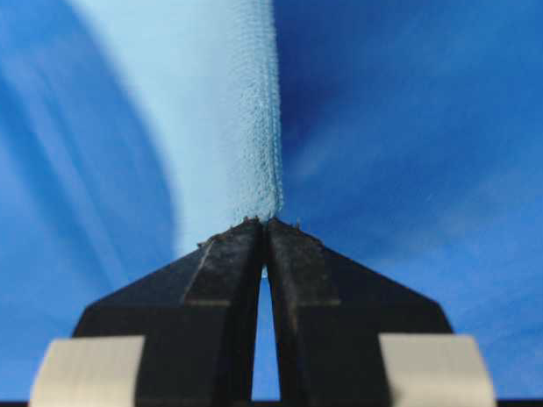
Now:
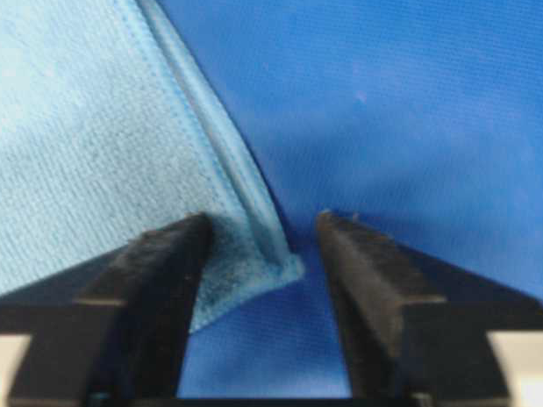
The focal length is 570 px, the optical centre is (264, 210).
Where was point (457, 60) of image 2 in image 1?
out of view
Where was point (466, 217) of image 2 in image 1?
out of view
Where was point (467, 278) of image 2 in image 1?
on the gripper
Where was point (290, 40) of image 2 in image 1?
out of view
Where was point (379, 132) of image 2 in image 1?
out of view
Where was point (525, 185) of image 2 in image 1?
out of view
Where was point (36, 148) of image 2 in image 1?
out of view
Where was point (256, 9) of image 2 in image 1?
out of view
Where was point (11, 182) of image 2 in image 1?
out of view
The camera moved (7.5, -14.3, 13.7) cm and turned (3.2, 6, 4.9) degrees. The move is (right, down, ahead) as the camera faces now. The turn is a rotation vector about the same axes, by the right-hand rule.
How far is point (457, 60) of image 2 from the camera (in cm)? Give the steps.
Match in image 1: out of view, so can't triangulate
Depth by eye ≈ 15.9 cm
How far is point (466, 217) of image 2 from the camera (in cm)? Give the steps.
Match in image 1: out of view, so can't triangulate
Depth by eye ≈ 15.7 cm
